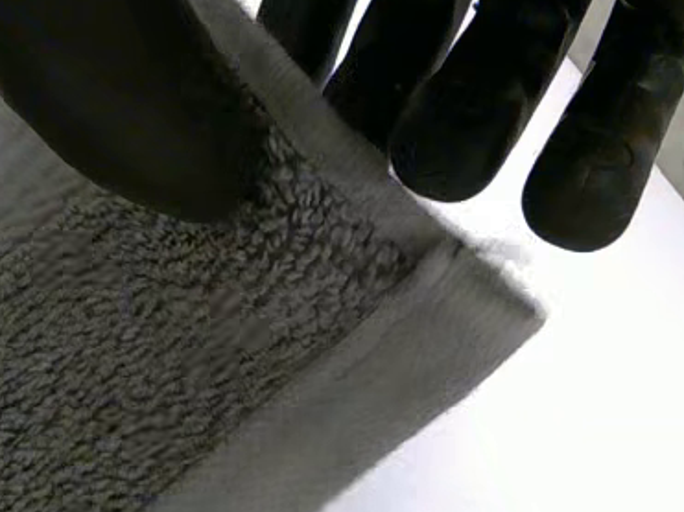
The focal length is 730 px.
is the surface at [537, 258] closer than 60 cm to the camera
Answer:
yes
Which of the surface at [677, 129] or the surface at [651, 339] is the shorter distance from the camera?
Answer:
The surface at [651, 339], I think.
How far back from the lens is the surface at [672, 352], in centimeters?
Answer:
Looks like 42.4 cm.
what's the real distance the surface at [651, 339] to the surface at [677, 129]
(Unit: centimeters)
Answer:
Close to 18.2 cm.
